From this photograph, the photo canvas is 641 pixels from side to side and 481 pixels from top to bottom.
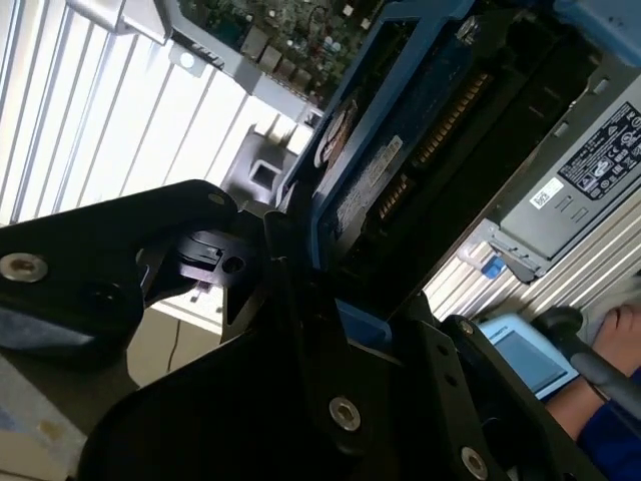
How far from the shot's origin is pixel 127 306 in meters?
0.069

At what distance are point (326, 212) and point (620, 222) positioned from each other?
56.9 centimetres

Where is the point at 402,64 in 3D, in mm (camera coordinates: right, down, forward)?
(25, -52, 118)

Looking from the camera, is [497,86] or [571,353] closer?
[497,86]

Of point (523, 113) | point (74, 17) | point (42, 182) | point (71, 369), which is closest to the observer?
point (71, 369)

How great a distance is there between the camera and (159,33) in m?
0.251

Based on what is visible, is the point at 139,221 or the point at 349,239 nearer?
the point at 139,221

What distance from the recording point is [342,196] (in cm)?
12.7

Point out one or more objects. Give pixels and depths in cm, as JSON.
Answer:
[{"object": "disk", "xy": [373, 165], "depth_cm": 11.7}]

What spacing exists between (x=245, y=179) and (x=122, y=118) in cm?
14.9

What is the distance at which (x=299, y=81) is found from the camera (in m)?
0.389

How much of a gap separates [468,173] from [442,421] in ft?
0.182

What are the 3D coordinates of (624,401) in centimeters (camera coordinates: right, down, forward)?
(41.6, 22.1, 53.4)

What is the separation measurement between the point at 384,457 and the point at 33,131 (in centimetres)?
52.3

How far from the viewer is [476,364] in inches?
4.35

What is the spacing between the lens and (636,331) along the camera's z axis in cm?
78.0

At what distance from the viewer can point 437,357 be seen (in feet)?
0.310

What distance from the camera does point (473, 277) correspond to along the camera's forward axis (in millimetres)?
558
